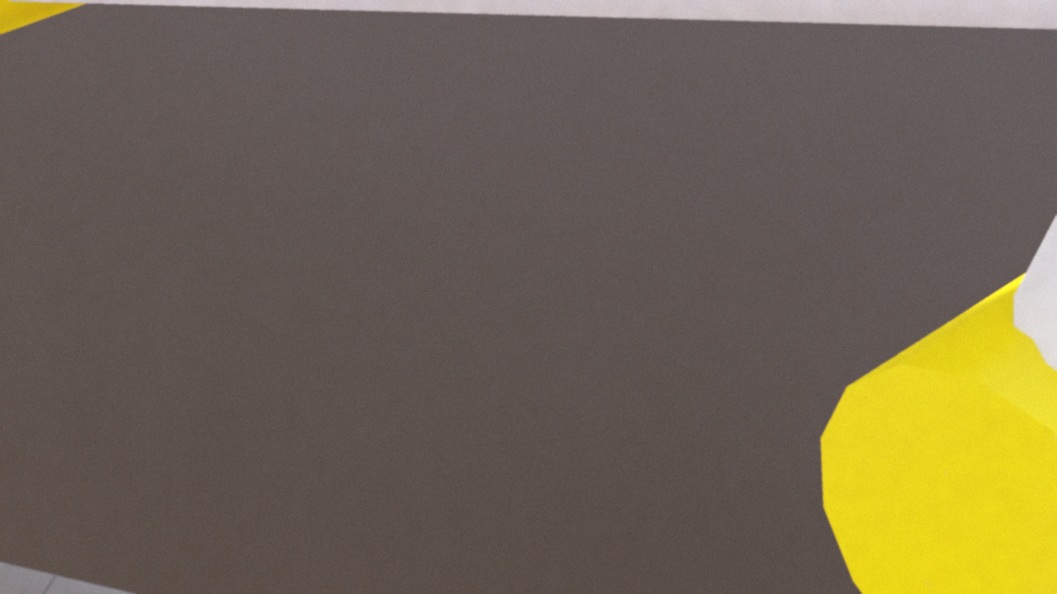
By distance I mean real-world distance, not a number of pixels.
A straight line from point (x=883, y=549) to point (x=898, y=378) would be 0.04 m long.
Point (x=898, y=378) is at a depth of 0.28 m.
The distance between the lens and point (x=615, y=314) is 0.72 m.
